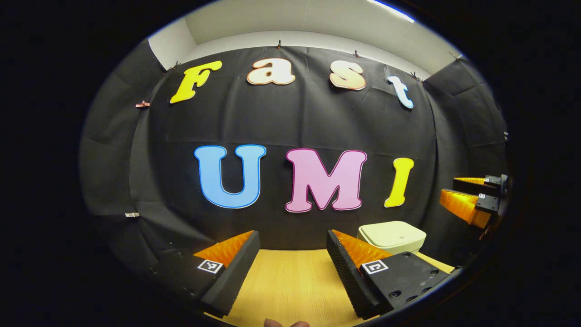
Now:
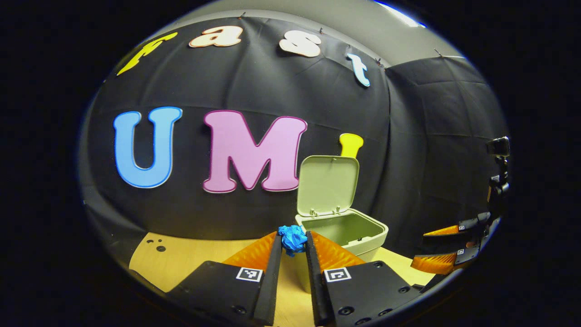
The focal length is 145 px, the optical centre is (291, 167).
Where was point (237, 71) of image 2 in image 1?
[304, 111]
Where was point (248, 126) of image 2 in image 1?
[322, 160]
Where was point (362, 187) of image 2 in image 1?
[414, 204]
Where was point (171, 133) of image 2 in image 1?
[259, 167]
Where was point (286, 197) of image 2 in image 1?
[350, 214]
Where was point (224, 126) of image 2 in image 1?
[302, 161]
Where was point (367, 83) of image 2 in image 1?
[411, 105]
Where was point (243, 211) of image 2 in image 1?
[314, 226]
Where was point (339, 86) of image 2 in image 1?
[388, 113]
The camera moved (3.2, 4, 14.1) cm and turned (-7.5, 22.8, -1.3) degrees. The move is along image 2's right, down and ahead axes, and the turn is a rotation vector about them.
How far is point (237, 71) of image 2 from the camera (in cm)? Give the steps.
Match in image 1: (304, 111)
Lens distortion: too large to triangulate
Depth ≈ 38.1 cm
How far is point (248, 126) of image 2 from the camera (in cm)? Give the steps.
Match in image 1: (322, 160)
Lens distortion: too large to triangulate
Depth ≈ 44.0 cm
